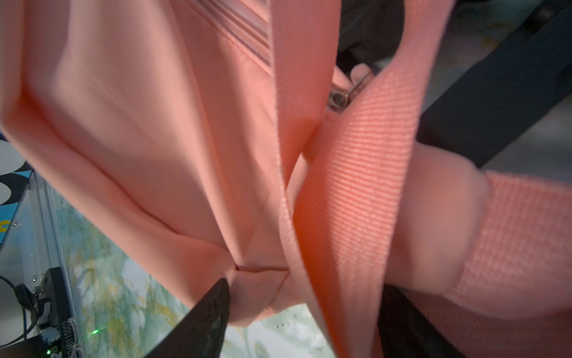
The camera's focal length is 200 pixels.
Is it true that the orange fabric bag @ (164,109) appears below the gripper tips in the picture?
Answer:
No.
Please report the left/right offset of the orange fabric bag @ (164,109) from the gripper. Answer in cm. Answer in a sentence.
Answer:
Lining my fingers up with the orange fabric bag @ (164,109) takes a sideways move of 8 cm left.
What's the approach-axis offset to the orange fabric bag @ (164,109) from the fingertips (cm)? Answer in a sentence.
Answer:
The axial distance from the jaws to the orange fabric bag @ (164,109) is 6 cm.
